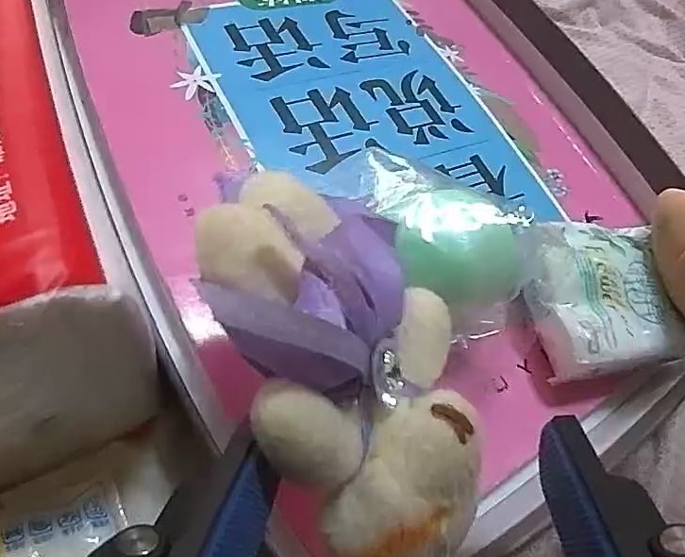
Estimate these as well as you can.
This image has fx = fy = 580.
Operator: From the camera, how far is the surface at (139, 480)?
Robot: Approx. 0.15 metres.
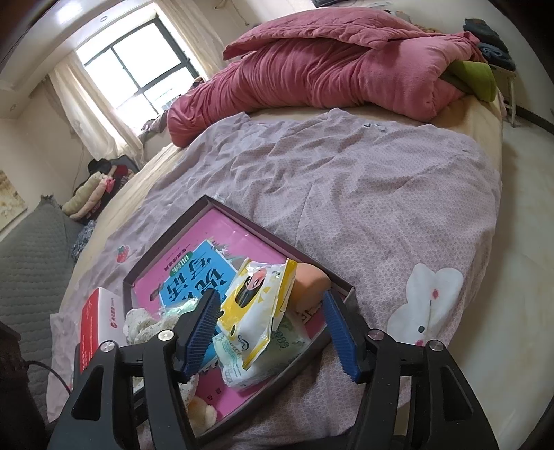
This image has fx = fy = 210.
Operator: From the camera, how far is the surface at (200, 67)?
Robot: Approx. 2.14 metres.
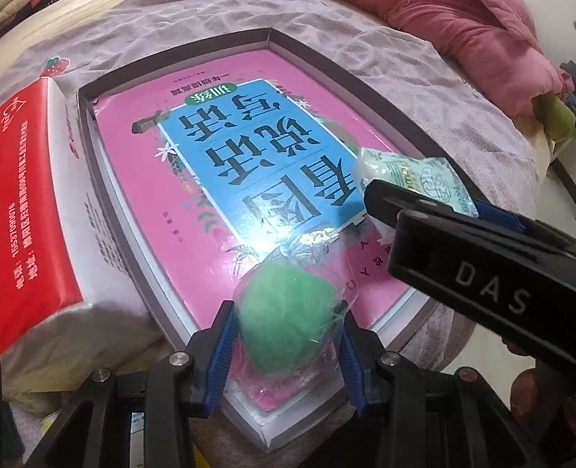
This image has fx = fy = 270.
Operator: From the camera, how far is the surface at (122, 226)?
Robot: Approx. 0.15 metres.
